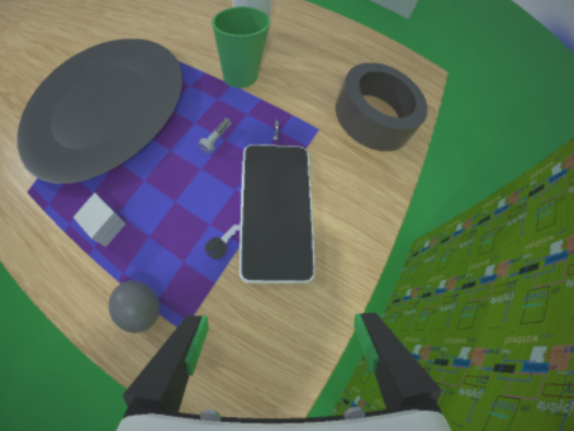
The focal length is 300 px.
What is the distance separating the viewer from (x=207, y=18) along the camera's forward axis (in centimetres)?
40.8

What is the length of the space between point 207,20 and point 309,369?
51.0cm

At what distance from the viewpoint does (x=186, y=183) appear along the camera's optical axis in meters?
0.304

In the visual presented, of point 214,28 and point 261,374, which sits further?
point 214,28

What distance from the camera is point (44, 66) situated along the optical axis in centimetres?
34.3

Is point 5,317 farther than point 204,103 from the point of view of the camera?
Yes

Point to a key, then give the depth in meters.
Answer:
(219, 244), 0.284 meters

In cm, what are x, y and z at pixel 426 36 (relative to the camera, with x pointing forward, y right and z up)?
(152.6, 90.0, 113.5)

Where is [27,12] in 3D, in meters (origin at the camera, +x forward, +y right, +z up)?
(0.401, -0.623, 0.492)

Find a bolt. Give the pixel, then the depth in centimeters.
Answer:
(208, 143), 30.3 centimeters

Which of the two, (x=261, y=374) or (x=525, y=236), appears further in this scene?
(x=525, y=236)

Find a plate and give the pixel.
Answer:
[98, 109]

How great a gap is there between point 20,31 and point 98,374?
3.198ft

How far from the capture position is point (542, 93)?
5.307 feet

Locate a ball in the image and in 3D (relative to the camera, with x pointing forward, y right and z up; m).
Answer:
(133, 307), at (0.212, -0.123, -0.075)

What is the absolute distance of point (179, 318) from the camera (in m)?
0.257

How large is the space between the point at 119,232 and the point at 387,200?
0.294 meters

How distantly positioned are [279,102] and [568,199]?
1.637 ft

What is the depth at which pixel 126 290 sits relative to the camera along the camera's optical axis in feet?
0.713

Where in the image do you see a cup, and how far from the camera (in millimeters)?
(241, 48), 288 millimeters

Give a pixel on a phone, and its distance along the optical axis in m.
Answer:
(276, 216), 0.296 m

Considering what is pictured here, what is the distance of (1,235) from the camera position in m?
0.249

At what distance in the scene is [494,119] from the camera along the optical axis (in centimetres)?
134.3
